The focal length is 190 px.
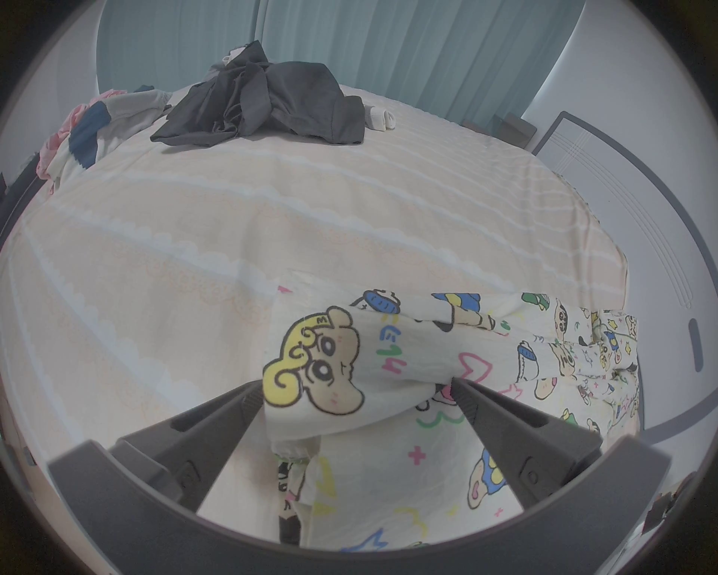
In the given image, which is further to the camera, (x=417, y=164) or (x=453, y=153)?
(x=453, y=153)

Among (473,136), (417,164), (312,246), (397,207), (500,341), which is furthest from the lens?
(473,136)

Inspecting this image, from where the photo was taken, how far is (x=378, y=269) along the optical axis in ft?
0.454

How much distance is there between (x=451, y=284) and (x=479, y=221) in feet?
0.445

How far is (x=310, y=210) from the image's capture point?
15.3 cm

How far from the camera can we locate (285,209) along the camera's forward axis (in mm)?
147

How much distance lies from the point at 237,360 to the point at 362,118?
1.165 feet

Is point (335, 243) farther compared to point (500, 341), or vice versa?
point (335, 243)

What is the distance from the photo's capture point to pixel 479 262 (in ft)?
0.576

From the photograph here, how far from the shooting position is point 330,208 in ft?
0.523

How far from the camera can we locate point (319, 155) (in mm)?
207

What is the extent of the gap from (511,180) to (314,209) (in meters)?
0.558

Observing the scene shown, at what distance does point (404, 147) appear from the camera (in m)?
0.293

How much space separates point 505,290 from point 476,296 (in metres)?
0.065

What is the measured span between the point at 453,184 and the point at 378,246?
21.3 centimetres

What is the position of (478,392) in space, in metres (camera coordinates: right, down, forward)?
(0.052, 0.045, 0.070)

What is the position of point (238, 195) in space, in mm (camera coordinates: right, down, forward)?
(-105, -80, 143)

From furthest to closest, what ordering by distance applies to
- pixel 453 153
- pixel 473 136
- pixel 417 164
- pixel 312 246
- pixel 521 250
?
pixel 473 136 → pixel 453 153 → pixel 417 164 → pixel 521 250 → pixel 312 246

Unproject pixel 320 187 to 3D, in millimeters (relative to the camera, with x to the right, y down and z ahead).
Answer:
(-36, -96, 172)

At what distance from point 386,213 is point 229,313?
0.151 meters

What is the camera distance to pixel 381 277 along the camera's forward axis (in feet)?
0.444

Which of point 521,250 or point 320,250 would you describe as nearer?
point 320,250

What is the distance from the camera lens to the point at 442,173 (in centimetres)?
27.1
